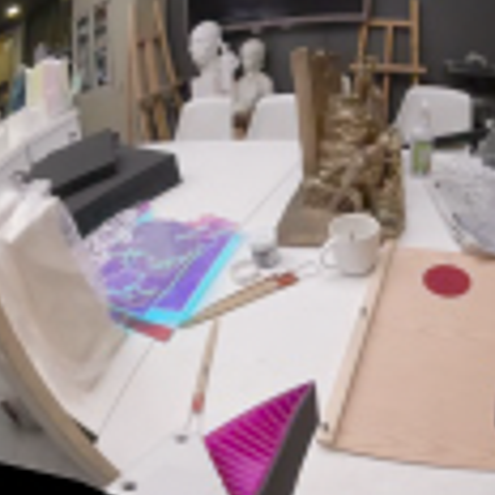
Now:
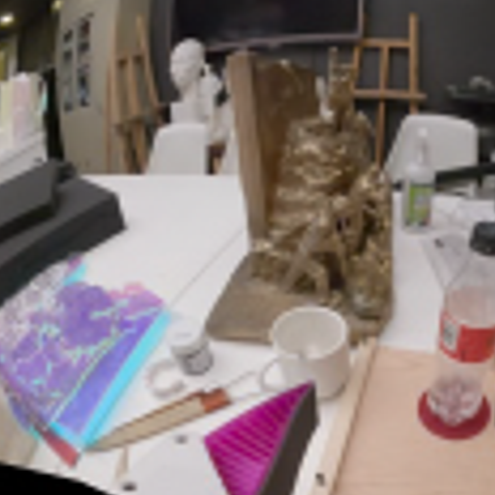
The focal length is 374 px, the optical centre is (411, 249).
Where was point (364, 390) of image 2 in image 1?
[388, 269]
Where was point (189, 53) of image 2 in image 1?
[207, 34]
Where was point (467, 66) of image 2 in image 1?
[465, 43]
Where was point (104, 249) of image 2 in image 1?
[167, 197]
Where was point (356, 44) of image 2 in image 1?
[362, 24]
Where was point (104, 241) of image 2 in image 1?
[165, 191]
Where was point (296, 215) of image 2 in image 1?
[337, 160]
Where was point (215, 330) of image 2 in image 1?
[281, 237]
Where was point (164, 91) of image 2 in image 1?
[181, 69]
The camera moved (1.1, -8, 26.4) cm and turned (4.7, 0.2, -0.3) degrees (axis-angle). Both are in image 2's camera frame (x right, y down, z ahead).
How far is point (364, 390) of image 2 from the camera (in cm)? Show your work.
Same point in image 1: (388, 269)
Lens distortion: too large to triangulate
Depth by eye ≈ 44.3 cm
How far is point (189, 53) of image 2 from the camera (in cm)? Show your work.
Same point in image 1: (207, 34)
Lens distortion: too large to triangulate
Depth by eye ≈ 176.7 cm
